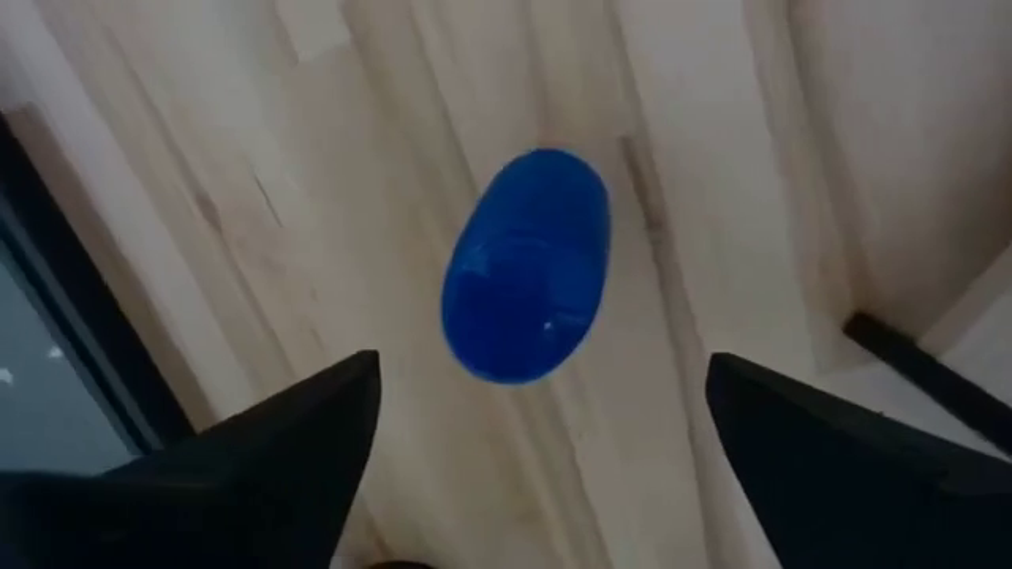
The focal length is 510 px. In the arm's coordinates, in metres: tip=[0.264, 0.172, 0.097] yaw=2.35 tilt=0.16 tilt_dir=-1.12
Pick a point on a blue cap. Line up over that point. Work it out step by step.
Blue cap: at (528, 264)
Spot straight below the gripper: (562, 340)
Error right in the picture ~ -0.009 m
Error up in the picture ~ 0.020 m
Picture right, in the arm's axes = (cos(yaw), sin(yaw)) = (cos(2.35), sin(2.35)) = (-0.703, 0.711)
Picture up, in the arm's axes = (-sin(yaw), cos(yaw)) = (-0.711, -0.703)
Move = error right * picture right + error up * picture up = -0.009 * (-0.703, 0.711) + 0.020 * (-0.711, -0.703) = (-0.008, -0.020) m
New position = tip + move = (0.264, 0.172) + (-0.008, -0.020) = (0.256, 0.152) m
Length of the move = sqrt((-0.008)**2 + (-0.020)**2) = 0.022 m
Lined up to begin with (within 0.02 m)? 0.022 >= 0.02, so no
